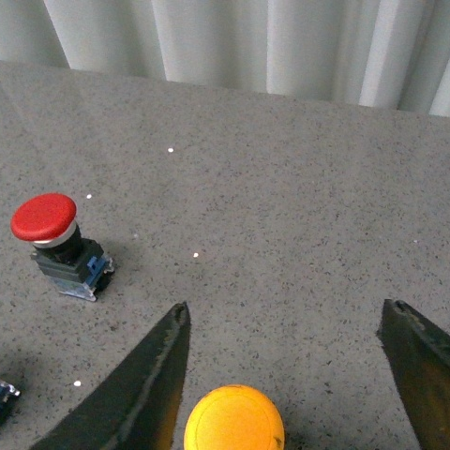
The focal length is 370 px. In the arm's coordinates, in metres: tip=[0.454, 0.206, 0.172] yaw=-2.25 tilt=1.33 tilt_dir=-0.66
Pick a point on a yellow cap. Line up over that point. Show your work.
Yellow cap: at (235, 417)
Going straight down, the gripper lands at: (274, 409)
Offset right in the picture ≈ -0.015 m
Offset up in the picture ≈ -0.003 m
Picture right, in the arm's axes = (cos(yaw), sin(yaw)) = (cos(-2.25), sin(-2.25)) = (-0.628, -0.778)
Picture up, in the arm's axes = (-sin(yaw), cos(yaw)) = (0.778, -0.628)
Move = offset right · picture right + offset up · picture up = -0.015 · (-0.628, -0.778) + (-0.003) · (0.778, -0.628) = (0.007, 0.014) m
Target = tip + move = (0.454, 0.206) + (0.007, 0.014) = (0.461, 0.220) m
Length of the move = √(0.007² + 0.014²) = 0.016 m
Lined up already (within 0.02 m)? 0.016 < 0.02, so yes
